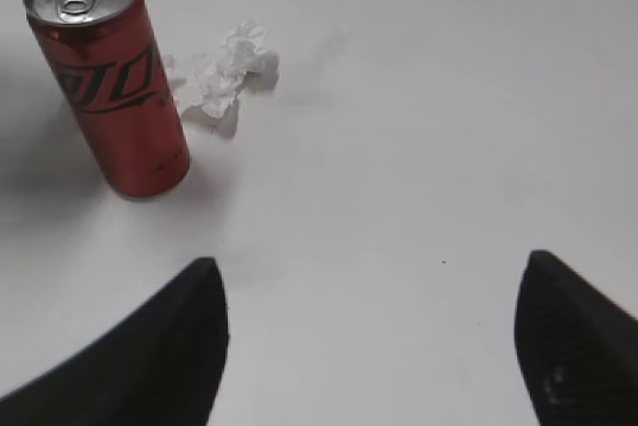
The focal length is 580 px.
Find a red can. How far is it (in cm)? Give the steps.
Position in the image: (109, 78)
Opposite edges: (66, 100), (160, 54)
Span in pixels = √((160 − 66)² + (100 − 54)²) = 105 px
Real span ≈ 5.4 cm
Distance from the camera = focal length × real span / span in pixels = 580 × 5.4 / 105 = 29.8 cm
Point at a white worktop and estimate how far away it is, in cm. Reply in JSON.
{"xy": [474, 132], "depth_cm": 44.1}
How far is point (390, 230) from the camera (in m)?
0.378
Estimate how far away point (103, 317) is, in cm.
32.7
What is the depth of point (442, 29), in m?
0.521
